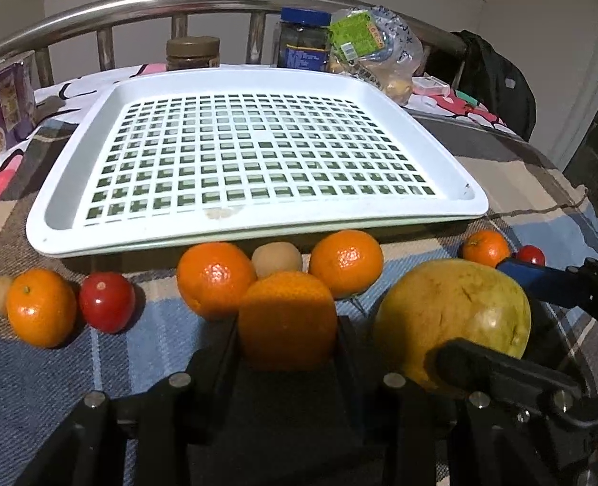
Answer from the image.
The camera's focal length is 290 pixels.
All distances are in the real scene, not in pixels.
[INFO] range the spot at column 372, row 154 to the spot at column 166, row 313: 8.3 in
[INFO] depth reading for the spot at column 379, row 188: 8.4 in
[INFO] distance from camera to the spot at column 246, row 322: 4.0 in
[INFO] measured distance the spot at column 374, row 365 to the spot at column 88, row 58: 24.5 in
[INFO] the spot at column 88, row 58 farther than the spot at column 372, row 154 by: 4.2 in
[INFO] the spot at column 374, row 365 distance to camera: 3.3 in
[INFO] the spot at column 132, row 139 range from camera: 8.3 in
